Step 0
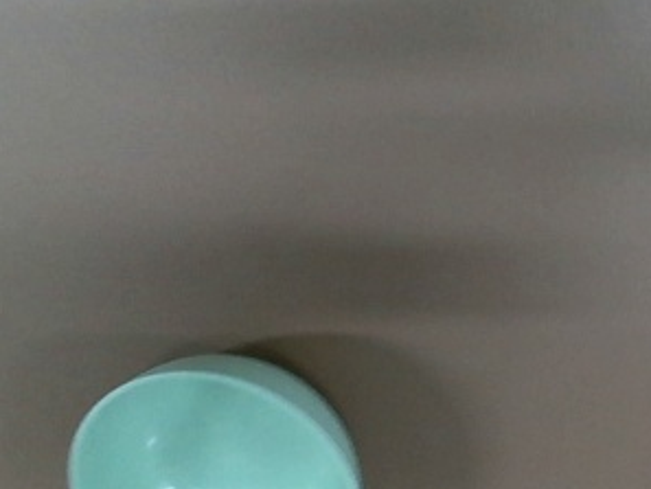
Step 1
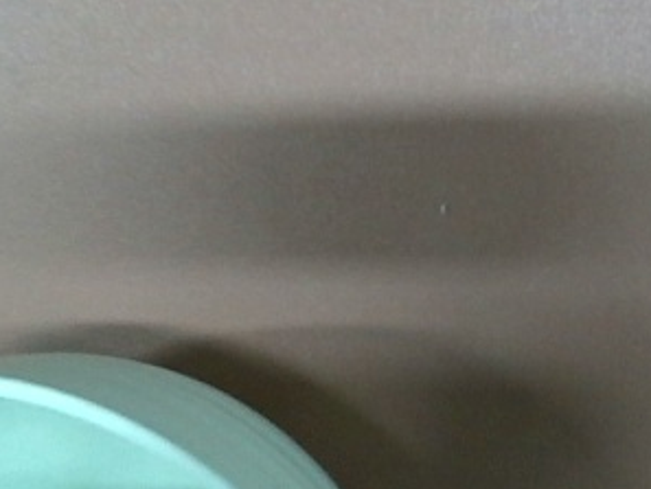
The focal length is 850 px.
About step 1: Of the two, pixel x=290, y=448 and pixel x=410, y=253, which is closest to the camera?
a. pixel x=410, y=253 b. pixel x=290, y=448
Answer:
b
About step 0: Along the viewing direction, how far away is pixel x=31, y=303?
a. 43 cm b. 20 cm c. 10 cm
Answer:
a
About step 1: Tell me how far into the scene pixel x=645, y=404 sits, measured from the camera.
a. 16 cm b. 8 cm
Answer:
a
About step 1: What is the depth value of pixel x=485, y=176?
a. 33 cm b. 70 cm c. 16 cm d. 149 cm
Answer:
c
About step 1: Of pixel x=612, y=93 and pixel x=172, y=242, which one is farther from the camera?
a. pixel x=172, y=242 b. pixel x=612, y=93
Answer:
a
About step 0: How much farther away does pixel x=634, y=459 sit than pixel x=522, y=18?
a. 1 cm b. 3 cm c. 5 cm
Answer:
c
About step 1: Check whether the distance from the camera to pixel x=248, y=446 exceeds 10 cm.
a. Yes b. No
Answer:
a
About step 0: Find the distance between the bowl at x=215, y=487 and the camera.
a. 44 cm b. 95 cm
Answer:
a
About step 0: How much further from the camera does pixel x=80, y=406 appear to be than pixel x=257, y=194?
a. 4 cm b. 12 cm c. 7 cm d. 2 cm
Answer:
c
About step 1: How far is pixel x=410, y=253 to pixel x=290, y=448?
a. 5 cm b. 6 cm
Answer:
a
